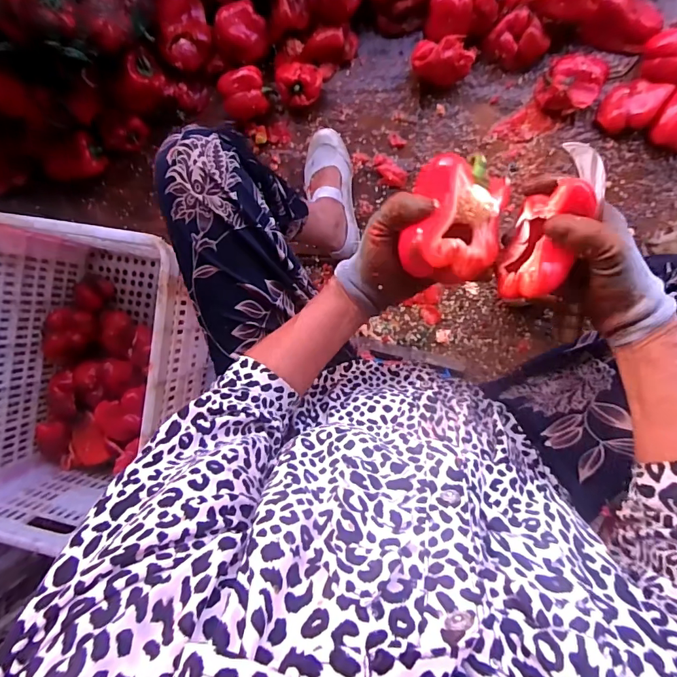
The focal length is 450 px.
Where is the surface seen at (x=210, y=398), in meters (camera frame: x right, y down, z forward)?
(-0.112, 0.052, 0.381)

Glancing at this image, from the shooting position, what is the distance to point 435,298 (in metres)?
0.878

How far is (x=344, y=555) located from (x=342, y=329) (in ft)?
0.803

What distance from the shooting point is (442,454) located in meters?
0.325

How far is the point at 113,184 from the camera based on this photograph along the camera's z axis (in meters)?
0.875

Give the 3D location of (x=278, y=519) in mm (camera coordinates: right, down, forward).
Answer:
(-33, 98, 241)

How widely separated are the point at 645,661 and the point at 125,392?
32.50 inches

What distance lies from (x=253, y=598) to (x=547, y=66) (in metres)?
0.959

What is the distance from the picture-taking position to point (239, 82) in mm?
787

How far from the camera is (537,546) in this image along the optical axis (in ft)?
0.917

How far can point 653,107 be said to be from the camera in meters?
0.809

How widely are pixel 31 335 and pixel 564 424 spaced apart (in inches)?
33.90

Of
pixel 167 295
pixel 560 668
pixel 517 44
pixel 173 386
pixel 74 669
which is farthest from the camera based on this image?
pixel 517 44

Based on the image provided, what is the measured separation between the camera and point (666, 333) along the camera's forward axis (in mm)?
384

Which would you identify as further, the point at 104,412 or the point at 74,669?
the point at 104,412

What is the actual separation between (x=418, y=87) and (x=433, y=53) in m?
0.067

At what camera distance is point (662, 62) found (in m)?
0.797

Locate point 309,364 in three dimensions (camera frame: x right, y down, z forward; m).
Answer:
(-0.029, 0.024, 0.431)

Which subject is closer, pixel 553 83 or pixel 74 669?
pixel 74 669

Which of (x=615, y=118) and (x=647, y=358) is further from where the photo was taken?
(x=615, y=118)

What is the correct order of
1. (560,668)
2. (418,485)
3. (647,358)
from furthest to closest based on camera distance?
(647,358), (418,485), (560,668)

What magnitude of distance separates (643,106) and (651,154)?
85 millimetres

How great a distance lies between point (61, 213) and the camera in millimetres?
874
